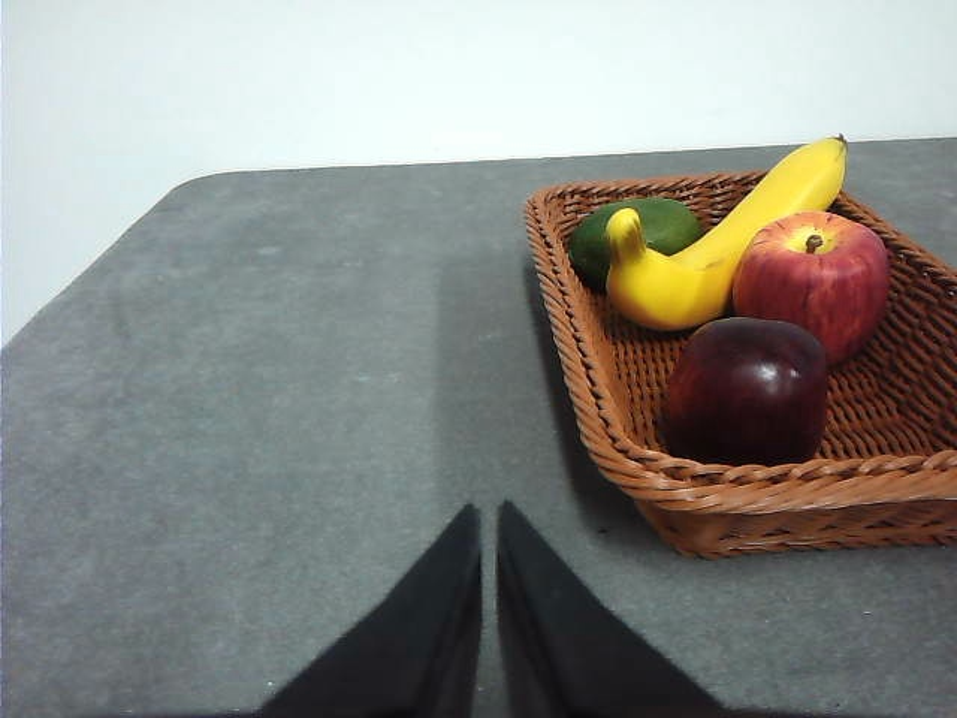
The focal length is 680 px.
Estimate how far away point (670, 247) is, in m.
0.394
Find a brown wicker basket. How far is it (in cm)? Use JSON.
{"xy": [702, 501], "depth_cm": 20.8}
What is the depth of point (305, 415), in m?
0.346
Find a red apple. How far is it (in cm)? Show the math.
Pixel: (814, 278)
Edge pixels: (752, 244), (882, 314)
Size in the image = sqrt((882 - 752)**2 + (314 - 244)**2) = 148 px
True size ~ 6.7 cm
Depth = focal length * true size / size in the image = 680 * 6.7 / 148 = 30.8 cm
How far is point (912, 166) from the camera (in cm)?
64.1
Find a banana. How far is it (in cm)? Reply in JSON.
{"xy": [715, 247], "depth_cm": 37.0}
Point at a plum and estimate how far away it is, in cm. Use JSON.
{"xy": [746, 391], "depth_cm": 25.5}
